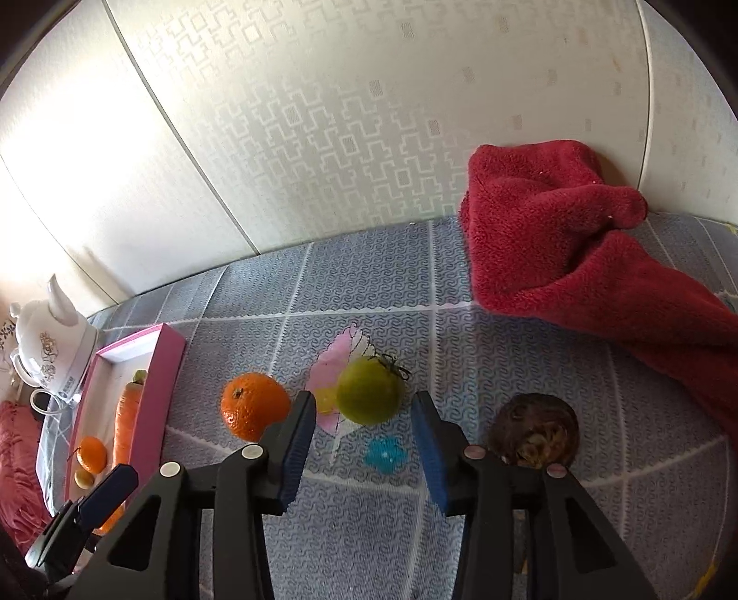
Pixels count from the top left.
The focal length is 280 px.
The surface at x=271, y=313 is how far from the camera (millimeters)?
211
Looking at this photo, would you say the surface at x=550, y=454 is nearer to the camera than the surface at x=315, y=176? Reply YES or NO.
YES.
Of the two, the surface at x=386, y=502 and the surface at x=520, y=458, which one is farther back?
surface at x=386, y=502
Estimate how far from the lens the surface at x=458, y=243 is. I need it in millimeters.
189
From where this photo was taken, how far away is the surface at x=138, y=234 (millimeters)?
257
How much distance lies between the surface at x=386, y=502 and the surface at x=520, y=458, point to point (millimeters)?
64
